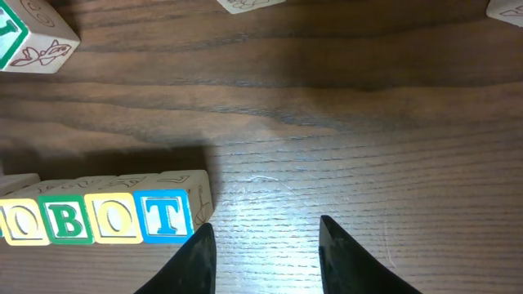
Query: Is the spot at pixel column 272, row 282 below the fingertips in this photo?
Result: Yep.
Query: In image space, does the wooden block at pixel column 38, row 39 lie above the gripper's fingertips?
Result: Yep.
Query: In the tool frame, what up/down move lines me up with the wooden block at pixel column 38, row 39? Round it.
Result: Up by 0.07 m.
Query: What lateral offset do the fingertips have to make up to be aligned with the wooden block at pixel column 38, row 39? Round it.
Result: Left by 0.11 m.
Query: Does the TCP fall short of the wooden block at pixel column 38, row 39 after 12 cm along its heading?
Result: Nope.
